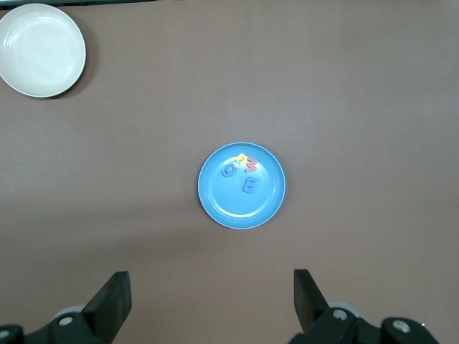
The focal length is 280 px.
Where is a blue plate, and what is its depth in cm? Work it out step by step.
Location: (241, 182)
Opposite edges: (198, 185), (285, 185)
Span in the image = 285 - 198 = 87 px
Actual span ~ 19.6 cm
Depth = focal length * actual span / span in the image = 280 * 19.6 / 87 = 63.1 cm
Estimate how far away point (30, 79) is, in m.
0.61
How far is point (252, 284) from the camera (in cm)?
66.1
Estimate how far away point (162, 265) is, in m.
0.65
